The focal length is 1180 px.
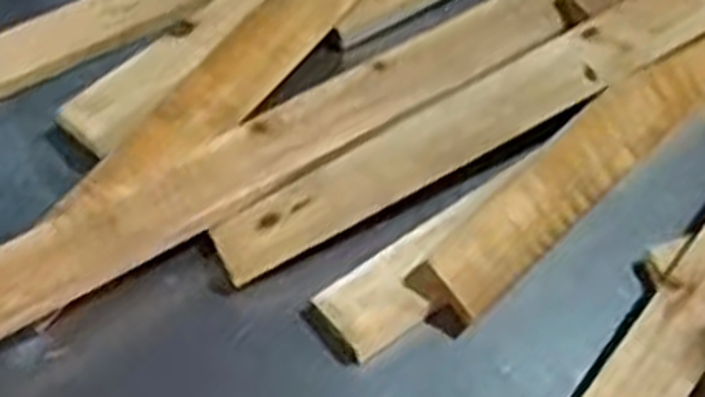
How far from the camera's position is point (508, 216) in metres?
0.78

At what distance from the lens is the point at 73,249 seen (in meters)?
0.75

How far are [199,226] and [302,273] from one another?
0.08m

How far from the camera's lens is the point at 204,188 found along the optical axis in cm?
79.2

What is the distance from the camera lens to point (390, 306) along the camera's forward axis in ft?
2.49

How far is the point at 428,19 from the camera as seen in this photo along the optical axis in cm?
94.1

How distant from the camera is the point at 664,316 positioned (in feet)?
2.38

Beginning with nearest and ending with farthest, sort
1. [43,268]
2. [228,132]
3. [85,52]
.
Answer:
[43,268] → [228,132] → [85,52]

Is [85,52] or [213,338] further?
[85,52]

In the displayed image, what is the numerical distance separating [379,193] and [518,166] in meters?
0.10

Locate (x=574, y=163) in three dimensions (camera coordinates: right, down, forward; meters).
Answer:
(0.148, -0.023, 0.798)

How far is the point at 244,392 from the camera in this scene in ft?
2.42

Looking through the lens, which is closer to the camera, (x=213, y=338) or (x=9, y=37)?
(x=213, y=338)

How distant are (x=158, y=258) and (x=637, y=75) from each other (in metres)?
0.35

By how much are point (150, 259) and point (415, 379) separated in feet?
0.63

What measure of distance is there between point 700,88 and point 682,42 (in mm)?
37

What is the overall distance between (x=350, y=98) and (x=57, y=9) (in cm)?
26.3

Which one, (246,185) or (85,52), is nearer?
(246,185)

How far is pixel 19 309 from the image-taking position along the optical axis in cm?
71.8

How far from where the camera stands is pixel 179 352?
0.75 metres

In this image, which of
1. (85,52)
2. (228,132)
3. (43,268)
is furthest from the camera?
(85,52)

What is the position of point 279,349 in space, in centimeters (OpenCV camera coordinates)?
(-4.7, 9.8, 75.6)

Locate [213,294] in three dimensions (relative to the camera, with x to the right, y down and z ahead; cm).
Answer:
(-9.3, 6.4, 77.9)
